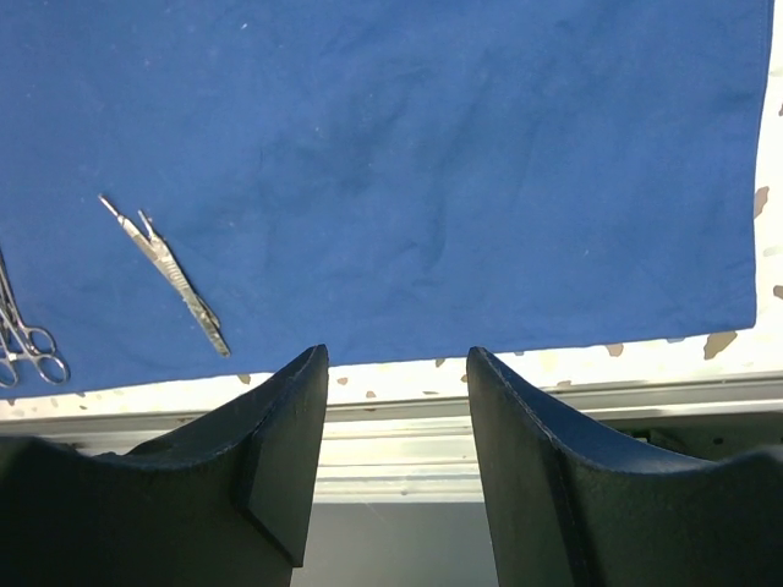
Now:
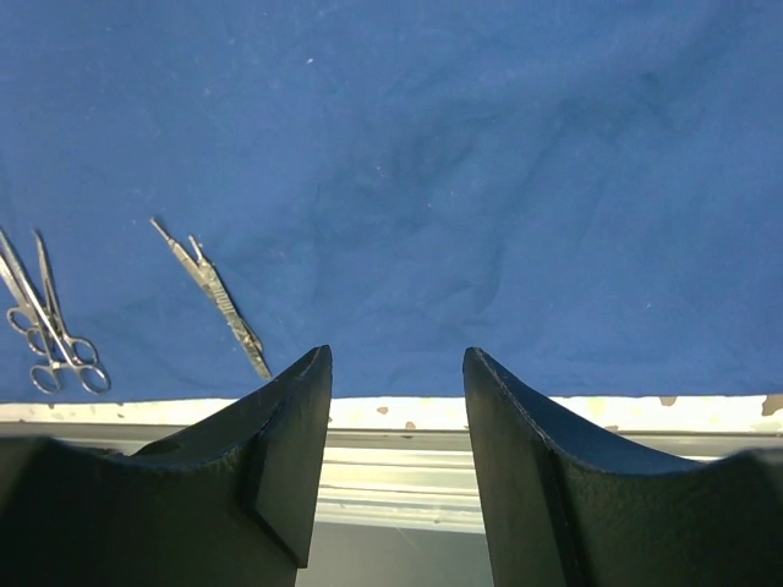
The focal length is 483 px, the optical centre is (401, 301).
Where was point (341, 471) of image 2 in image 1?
hidden
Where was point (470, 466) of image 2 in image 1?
[435, 434]
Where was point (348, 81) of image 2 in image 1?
[282, 44]
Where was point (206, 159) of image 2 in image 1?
[150, 131]
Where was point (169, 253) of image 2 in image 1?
[119, 230]
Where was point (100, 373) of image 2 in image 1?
[59, 362]
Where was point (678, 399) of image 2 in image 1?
[624, 347]
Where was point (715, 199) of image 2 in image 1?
[638, 143]
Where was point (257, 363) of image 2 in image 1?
[215, 340]
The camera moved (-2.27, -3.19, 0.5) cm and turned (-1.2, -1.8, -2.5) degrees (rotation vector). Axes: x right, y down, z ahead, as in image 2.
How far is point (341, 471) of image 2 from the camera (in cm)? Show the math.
Same point in image 1: hidden, so can't triangulate
Depth by eye ≈ 41.2 cm
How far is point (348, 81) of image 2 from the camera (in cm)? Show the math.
Same point in image 1: (282, 44)
Lens distortion: small
Corrected for the turn = (282, 44) rotated by (1.2, 1.8, 2.5) degrees = (308, 28)
Disparity in y = 28 - 81 = -53 px
Pixels from centre = 28 - 301 = -273 px
Depth = (focal length · move down - pixels from centre · move ahead) / disparity = (483 · (-3.19) - (-273) · 0.5) / (-53) = (-1540.77 - (-136.5)) / (-53) = -1404.27 / (-53) = 26.5 cm
